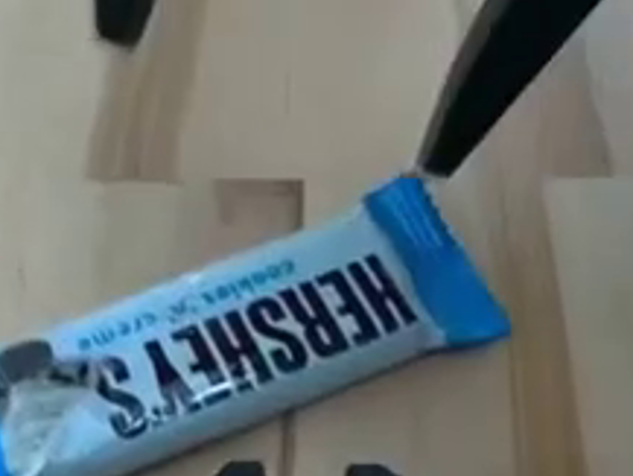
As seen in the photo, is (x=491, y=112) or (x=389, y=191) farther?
(x=389, y=191)

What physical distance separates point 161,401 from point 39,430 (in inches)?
0.74

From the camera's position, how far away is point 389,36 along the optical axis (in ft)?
0.690

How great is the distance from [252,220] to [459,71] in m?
0.057

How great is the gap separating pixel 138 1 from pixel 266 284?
47 millimetres

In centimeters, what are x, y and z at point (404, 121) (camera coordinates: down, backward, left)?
(-2.3, -19.3, -1.7)

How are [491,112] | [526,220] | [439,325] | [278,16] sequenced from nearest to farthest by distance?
[491,112] < [439,325] < [526,220] < [278,16]

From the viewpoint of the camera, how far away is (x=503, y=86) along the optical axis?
0.426 ft

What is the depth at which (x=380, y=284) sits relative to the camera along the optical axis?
15.4 cm

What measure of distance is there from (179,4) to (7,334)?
95mm

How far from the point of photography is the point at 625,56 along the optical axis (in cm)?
20.4

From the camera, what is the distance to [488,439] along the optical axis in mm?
145

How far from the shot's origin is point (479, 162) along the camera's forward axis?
0.185 metres

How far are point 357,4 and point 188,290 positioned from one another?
95mm

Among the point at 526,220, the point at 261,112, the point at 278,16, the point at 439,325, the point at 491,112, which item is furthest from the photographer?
the point at 278,16

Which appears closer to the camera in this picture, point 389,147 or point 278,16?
point 389,147

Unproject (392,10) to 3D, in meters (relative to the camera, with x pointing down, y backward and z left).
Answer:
(-0.049, -0.216, -0.016)

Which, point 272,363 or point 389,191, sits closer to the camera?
point 272,363

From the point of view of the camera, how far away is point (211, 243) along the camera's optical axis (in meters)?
0.171

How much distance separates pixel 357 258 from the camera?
157 mm

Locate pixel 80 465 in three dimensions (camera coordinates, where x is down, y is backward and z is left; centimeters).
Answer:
(3.4, -13.5, 3.5)

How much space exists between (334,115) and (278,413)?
71 millimetres

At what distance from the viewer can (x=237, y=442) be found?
14.4cm
